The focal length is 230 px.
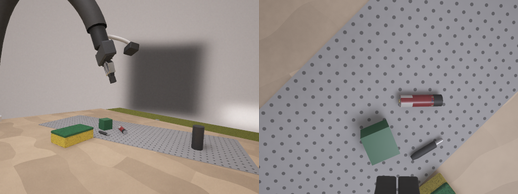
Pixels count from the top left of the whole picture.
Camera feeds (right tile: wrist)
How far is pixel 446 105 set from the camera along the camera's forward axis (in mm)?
279

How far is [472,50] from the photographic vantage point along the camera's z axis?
273mm

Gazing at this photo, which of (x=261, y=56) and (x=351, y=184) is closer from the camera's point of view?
(x=261, y=56)

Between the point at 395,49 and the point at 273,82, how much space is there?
0.468 ft

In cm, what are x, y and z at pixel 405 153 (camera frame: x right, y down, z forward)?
(2.2, 7.0, 28.2)

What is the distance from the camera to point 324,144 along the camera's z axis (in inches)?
10.57

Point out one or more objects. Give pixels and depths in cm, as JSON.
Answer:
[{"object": "battery", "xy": [420, 100], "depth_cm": 26.0}, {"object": "cube", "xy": [378, 142], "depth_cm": 24.1}, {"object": "plug", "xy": [426, 149], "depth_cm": 27.6}]

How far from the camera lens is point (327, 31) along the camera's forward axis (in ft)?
0.826

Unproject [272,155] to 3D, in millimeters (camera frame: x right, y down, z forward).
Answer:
(-135, 68, 263)

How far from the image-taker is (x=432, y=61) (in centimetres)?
26.9

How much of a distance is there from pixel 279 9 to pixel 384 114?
0.163 metres

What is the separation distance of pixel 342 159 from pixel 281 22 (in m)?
0.169

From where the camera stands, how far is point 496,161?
300mm

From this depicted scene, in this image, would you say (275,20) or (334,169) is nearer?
(275,20)

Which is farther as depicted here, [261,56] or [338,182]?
[338,182]

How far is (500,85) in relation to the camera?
28.4 centimetres

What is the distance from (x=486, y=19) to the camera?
0.270 m
